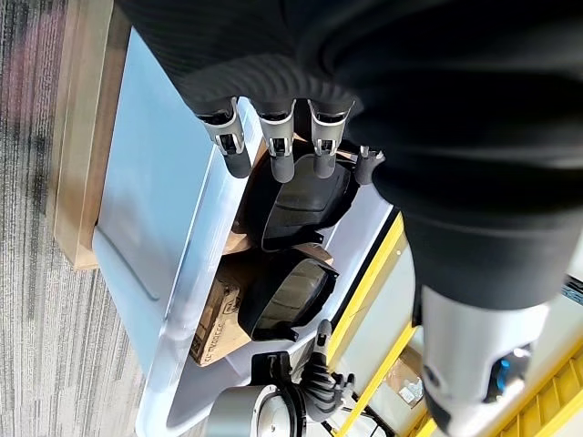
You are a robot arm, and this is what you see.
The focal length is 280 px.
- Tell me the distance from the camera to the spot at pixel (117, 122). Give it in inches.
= 16.5
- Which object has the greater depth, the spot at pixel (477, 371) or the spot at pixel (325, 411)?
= spot at pixel (325, 411)
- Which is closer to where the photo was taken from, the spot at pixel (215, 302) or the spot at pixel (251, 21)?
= spot at pixel (251, 21)
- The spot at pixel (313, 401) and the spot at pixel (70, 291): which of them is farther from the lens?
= spot at pixel (70, 291)
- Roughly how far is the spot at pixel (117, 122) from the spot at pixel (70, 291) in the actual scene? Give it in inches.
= 19.8
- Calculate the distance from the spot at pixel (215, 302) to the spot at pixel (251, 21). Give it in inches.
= 15.0
